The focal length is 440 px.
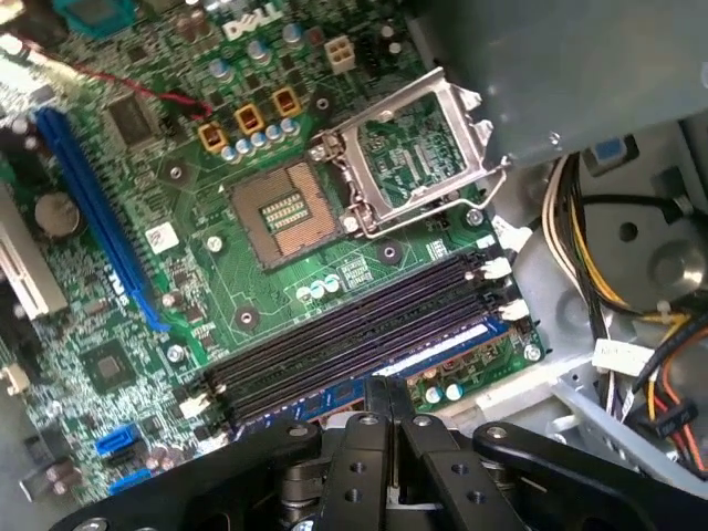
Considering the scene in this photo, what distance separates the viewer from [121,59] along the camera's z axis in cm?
19.5

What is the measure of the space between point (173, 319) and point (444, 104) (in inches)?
6.17

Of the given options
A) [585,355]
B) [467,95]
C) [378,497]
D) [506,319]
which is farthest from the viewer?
[585,355]

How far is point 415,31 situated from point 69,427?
9.95 inches

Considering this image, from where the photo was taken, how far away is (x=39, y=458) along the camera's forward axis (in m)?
0.205

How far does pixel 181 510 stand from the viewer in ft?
0.258

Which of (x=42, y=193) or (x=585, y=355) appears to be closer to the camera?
(x=42, y=193)

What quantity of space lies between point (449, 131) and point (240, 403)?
0.514 ft

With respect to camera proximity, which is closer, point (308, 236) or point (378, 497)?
point (378, 497)

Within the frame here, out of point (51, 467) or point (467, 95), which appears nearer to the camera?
point (467, 95)

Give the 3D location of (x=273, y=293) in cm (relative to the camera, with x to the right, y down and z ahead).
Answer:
(-3.8, 1.1, 20.8)

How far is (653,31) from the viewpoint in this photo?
0.281 ft

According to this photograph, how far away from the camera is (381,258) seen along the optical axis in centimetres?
20.6

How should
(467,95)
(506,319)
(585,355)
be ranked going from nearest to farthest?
(467,95), (506,319), (585,355)

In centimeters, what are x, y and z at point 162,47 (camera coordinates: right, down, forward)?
(-8.7, -10.1, 19.5)

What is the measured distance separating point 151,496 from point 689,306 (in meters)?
0.208

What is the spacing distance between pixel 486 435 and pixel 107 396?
0.187 metres

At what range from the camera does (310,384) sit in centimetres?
20.6

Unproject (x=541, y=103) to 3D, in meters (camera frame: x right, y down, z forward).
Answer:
(0.058, -0.052, 0.135)

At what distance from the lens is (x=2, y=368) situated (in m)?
0.207

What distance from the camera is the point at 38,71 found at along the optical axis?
19.4 centimetres

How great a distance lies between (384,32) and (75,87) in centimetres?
14.1

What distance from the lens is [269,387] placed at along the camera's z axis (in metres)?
0.207
